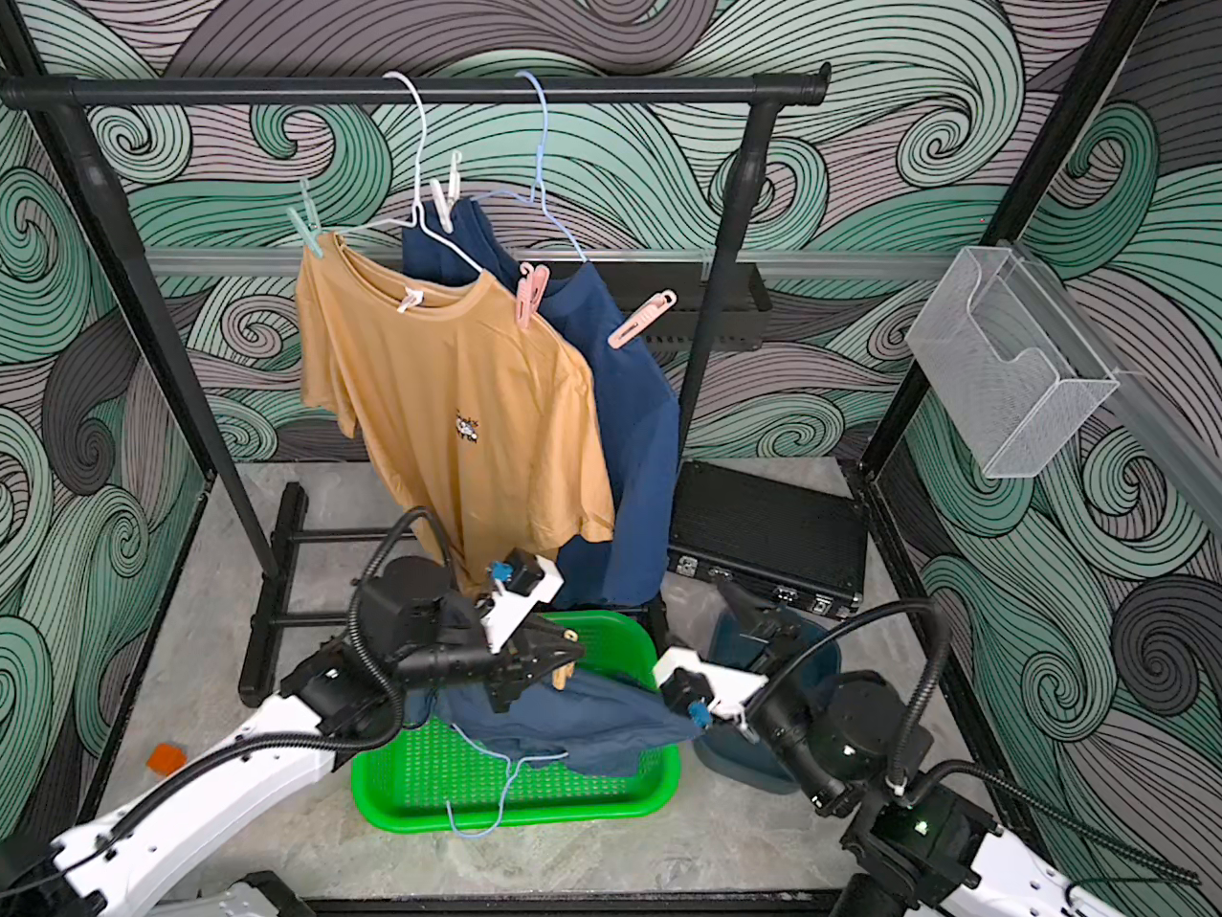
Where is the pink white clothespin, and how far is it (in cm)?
(633, 324), 59.6 cm
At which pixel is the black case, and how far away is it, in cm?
(807, 555), 103.3 cm
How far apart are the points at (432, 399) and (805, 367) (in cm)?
67.5
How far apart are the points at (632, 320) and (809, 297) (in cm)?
57.5
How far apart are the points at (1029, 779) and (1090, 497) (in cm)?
37.7
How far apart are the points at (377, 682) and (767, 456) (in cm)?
95.0
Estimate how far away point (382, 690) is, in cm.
56.6
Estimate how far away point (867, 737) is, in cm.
49.5
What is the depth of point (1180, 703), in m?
0.709
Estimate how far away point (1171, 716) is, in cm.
71.9
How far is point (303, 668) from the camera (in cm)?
56.7
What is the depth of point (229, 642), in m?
1.012
